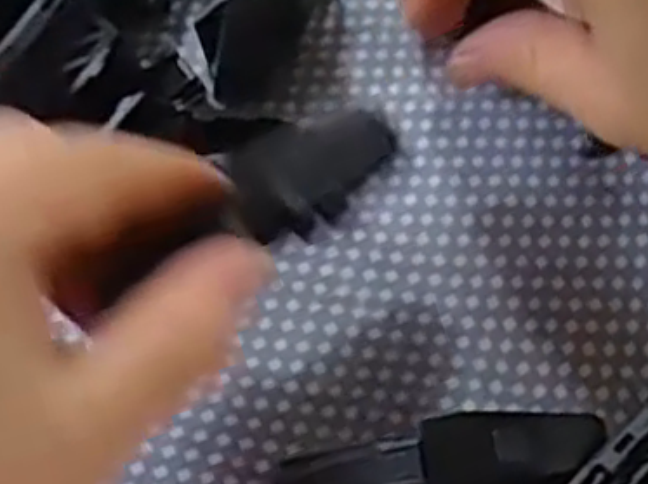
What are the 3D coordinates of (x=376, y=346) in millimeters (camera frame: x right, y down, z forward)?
(12, 25, 262)

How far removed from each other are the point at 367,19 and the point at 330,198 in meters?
0.083

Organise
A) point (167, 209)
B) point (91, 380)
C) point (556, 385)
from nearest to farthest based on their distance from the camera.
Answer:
1. point (91, 380)
2. point (167, 209)
3. point (556, 385)

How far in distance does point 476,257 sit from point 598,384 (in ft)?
0.141

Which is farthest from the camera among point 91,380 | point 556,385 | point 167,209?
point 556,385

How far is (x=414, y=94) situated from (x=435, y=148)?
0.017 metres

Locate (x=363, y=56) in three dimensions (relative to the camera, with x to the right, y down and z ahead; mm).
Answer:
(11, -48, 296)

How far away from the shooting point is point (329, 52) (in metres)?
0.298

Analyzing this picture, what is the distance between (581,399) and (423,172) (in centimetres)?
7.0

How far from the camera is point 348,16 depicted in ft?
0.988

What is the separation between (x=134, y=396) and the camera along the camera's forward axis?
0.638ft

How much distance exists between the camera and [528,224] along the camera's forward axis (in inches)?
10.59

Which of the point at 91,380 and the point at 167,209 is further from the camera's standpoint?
the point at 167,209

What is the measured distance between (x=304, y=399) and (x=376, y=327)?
2.4 centimetres

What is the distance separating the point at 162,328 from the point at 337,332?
0.230ft

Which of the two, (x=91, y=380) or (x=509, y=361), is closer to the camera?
(x=91, y=380)

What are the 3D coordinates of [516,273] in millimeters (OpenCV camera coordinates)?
(47, 7, 265)

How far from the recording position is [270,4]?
11.20 inches

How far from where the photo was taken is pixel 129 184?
0.707ft

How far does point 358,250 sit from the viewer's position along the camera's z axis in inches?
10.73

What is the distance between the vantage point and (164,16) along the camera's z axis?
0.305 metres

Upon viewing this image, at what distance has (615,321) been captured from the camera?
0.257 meters
